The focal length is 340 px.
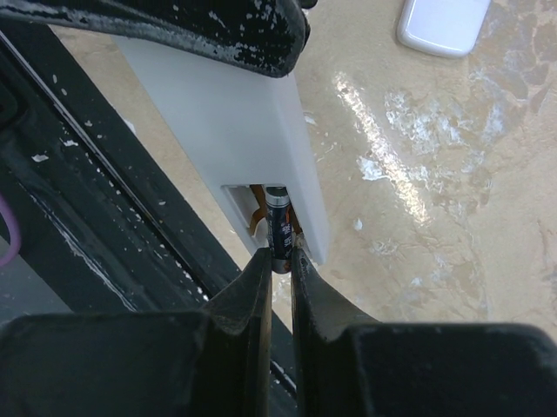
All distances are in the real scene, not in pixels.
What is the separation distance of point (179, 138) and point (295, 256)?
5.9 cm

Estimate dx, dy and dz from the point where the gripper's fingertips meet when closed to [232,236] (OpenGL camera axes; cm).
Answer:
(-4.4, -0.2, -14.7)

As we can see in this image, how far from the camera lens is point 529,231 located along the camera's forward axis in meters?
0.289

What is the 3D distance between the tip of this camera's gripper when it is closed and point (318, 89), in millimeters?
161

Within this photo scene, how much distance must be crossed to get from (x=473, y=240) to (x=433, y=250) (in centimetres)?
3.4

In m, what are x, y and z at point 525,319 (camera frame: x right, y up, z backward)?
(0.222, -0.098, -0.313)

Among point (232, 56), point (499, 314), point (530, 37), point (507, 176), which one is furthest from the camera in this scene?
point (499, 314)

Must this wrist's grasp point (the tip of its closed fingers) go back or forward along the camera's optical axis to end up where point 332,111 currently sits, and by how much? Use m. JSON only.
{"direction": "forward", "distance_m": 0.116}

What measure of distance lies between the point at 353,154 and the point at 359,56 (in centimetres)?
7.3

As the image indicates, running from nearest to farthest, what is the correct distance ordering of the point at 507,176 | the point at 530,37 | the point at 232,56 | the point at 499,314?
1. the point at 232,56
2. the point at 530,37
3. the point at 507,176
4. the point at 499,314

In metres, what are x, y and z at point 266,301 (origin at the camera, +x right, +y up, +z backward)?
(-0.005, -0.022, -0.087)

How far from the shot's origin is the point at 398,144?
0.890ft

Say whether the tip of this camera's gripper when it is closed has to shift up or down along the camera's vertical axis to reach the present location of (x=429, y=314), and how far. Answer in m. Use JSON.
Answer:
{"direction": "down", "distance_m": 0.075}

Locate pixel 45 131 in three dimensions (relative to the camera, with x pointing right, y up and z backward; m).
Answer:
(-0.191, 0.066, -0.270)

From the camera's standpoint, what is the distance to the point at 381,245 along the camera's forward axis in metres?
0.296

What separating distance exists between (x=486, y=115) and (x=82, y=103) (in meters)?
0.320

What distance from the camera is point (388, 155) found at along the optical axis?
27.4cm

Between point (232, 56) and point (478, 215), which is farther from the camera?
point (478, 215)

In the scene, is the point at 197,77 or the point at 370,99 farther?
the point at 370,99

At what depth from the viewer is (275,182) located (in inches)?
4.43

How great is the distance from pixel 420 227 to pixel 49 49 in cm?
32.8

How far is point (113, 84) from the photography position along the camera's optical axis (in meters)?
0.263

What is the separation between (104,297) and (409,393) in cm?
33.1

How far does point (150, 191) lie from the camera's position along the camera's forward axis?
28.8cm

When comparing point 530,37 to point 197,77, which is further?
point 530,37

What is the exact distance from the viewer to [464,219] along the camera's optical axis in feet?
0.943

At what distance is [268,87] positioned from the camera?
0.266 feet
